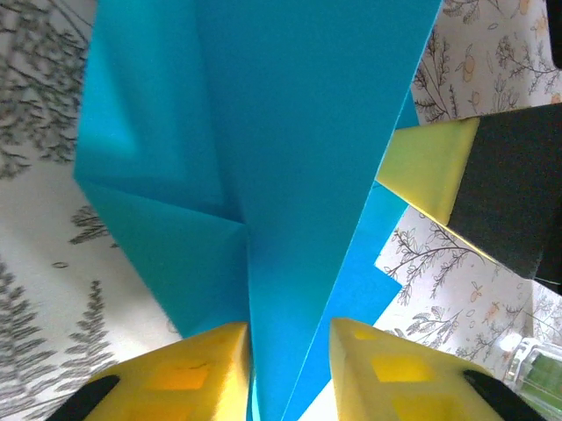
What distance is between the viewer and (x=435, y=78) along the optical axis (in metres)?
0.17

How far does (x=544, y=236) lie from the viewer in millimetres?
106

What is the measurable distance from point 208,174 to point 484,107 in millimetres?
177

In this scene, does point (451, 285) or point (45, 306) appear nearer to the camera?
point (45, 306)

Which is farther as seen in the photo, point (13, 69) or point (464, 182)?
point (464, 182)

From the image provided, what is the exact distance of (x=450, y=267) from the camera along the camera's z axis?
210 mm

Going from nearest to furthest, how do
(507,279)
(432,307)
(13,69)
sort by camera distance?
(13,69), (432,307), (507,279)

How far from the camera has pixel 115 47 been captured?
0.09 meters

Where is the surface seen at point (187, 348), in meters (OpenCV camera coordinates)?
(-0.021, 0.030, 0.075)

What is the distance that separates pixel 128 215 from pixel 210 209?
0.92 inches

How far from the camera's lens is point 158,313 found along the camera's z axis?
0.11 metres

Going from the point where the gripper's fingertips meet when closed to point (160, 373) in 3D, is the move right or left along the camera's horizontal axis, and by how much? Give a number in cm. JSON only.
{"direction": "left", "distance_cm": 2.7}

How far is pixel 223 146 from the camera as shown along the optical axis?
0.10 metres

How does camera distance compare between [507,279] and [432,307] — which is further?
[507,279]

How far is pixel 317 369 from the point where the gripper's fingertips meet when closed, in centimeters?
6.3

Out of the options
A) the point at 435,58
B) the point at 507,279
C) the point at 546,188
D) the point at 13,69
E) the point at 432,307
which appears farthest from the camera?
the point at 507,279

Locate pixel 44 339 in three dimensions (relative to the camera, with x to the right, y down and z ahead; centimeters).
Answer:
(-6.5, 3.5, 9.2)

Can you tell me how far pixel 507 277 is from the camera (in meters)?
0.27

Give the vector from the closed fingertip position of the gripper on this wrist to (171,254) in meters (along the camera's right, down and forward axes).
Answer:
(-0.036, -0.021, 0.011)

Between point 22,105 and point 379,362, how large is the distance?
100mm

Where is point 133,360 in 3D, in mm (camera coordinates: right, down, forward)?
(-31, 31, 70)

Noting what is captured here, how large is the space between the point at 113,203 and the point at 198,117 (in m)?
0.03

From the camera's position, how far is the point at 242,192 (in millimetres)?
101

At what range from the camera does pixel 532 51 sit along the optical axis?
0.22 m

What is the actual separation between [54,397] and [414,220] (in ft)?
0.54

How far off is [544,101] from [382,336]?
0.855 ft

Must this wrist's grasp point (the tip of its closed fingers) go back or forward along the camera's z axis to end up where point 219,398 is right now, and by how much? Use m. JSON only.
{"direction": "back", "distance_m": 0.035}
